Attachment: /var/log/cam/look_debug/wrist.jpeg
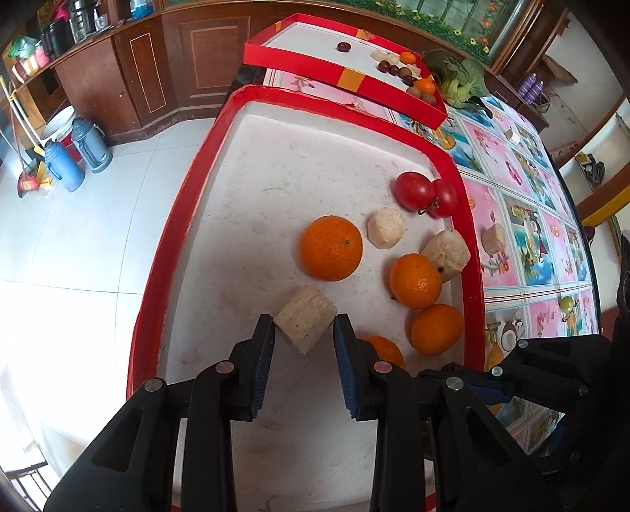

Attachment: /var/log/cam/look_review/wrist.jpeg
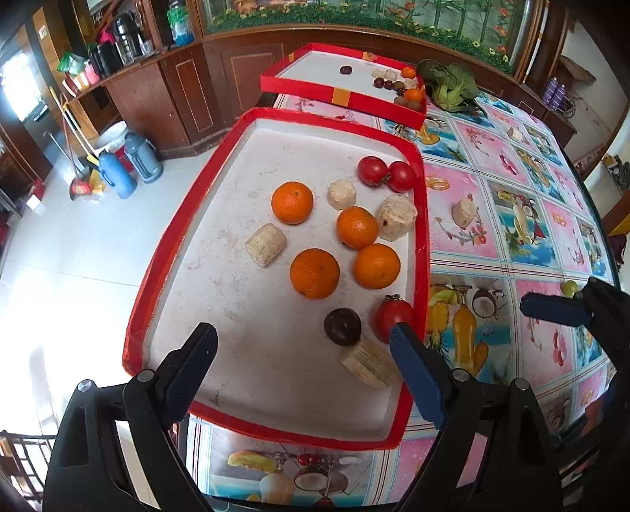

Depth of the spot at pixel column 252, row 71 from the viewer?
Approx. 100 cm
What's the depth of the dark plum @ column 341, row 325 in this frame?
Approx. 15 cm
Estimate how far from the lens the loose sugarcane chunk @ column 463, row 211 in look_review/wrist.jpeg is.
Approx. 21 cm
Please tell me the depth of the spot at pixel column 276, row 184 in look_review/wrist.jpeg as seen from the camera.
Approx. 23 cm
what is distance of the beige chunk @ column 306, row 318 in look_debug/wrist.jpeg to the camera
Approx. 11 cm
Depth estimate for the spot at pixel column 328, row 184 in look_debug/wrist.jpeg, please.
Approx. 17 cm
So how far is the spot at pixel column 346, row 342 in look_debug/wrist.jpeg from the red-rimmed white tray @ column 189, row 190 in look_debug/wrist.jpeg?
Approx. 11 cm
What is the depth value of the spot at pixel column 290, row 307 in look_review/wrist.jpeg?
Approx. 18 cm
